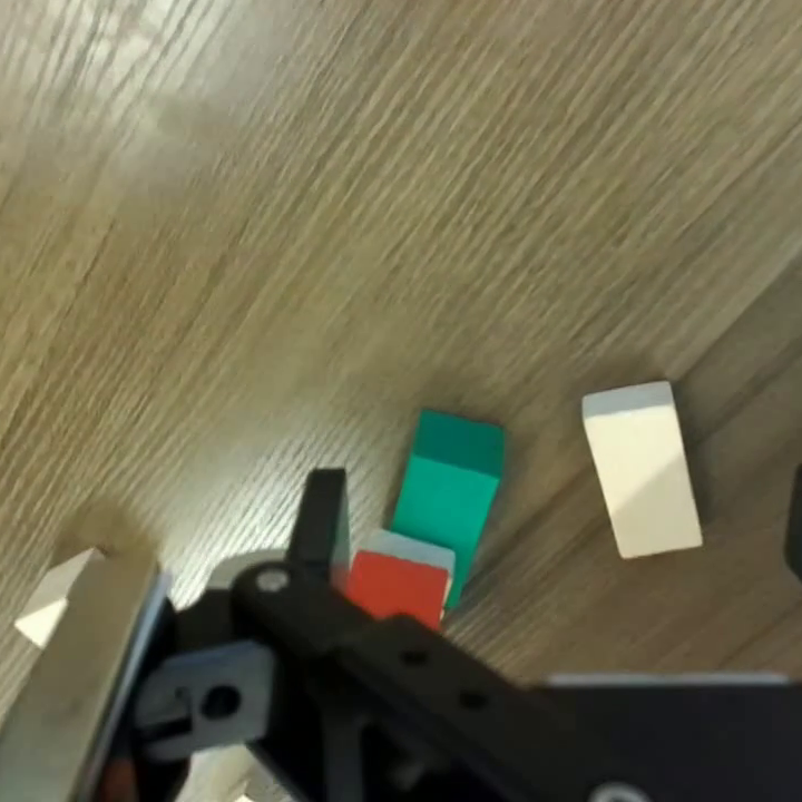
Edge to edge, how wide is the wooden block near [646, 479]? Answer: around 2.9 cm
